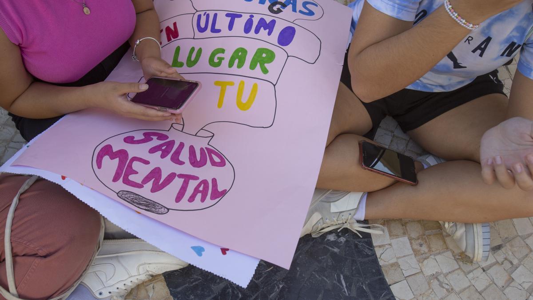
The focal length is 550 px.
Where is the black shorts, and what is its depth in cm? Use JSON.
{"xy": [423, 102], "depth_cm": 126.1}
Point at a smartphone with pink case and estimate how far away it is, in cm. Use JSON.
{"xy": [167, 94], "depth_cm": 104.0}
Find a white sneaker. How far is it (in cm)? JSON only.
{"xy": [465, 231], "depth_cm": 120.8}
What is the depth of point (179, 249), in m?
1.015
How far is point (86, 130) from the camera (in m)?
1.097
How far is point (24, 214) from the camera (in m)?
1.012
